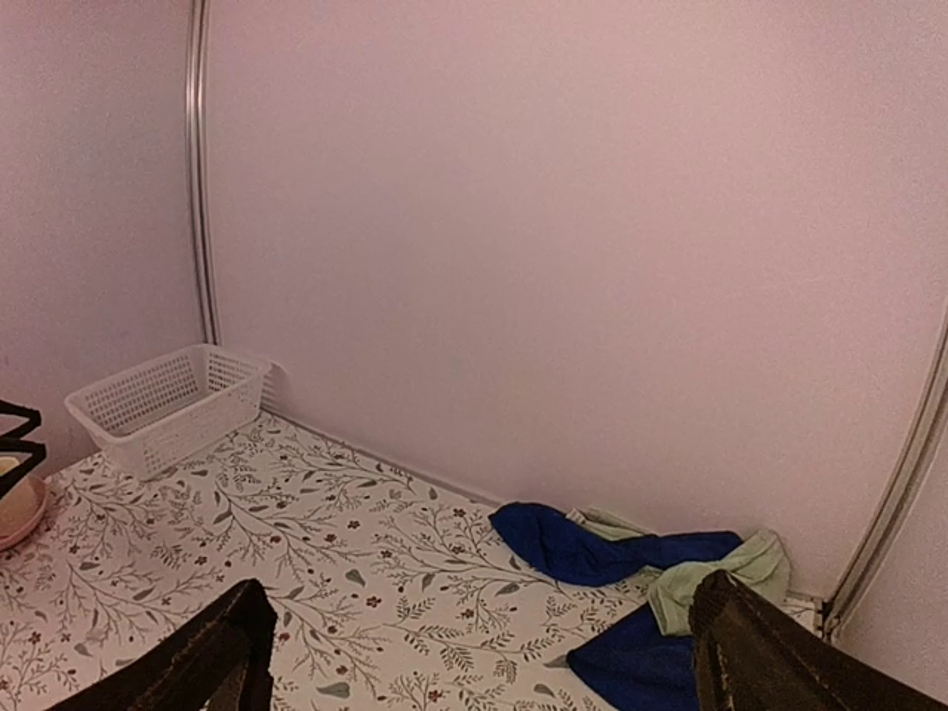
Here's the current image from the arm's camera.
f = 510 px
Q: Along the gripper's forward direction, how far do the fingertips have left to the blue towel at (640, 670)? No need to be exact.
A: 7 inches
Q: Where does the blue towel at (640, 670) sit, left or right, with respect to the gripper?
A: Right
